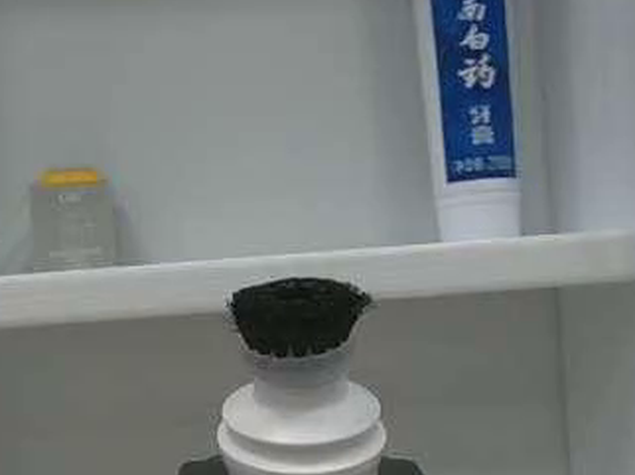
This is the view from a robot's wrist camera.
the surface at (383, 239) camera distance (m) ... 0.349
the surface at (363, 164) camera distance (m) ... 0.351
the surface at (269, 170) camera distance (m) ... 0.347
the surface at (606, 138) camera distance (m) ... 0.290
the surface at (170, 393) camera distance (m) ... 0.339
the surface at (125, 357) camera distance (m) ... 0.339
